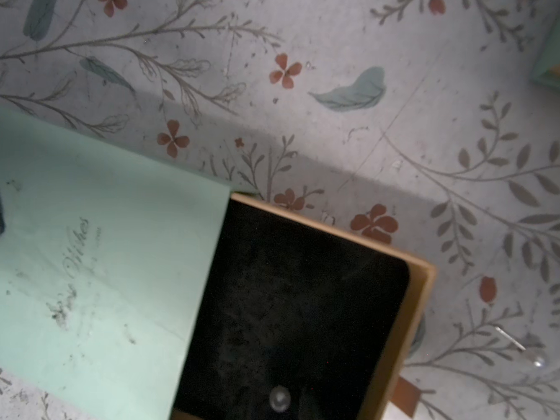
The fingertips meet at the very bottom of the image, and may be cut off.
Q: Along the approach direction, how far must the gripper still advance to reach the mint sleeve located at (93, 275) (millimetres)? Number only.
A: 20
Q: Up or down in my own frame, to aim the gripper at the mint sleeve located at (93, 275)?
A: up
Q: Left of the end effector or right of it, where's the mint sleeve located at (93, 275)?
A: left
